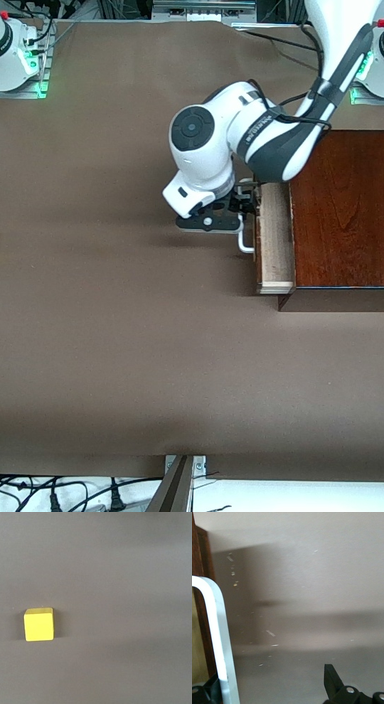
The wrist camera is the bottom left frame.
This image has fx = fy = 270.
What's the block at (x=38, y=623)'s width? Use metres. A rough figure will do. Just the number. 0.05
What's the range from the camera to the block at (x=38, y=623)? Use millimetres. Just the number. 478
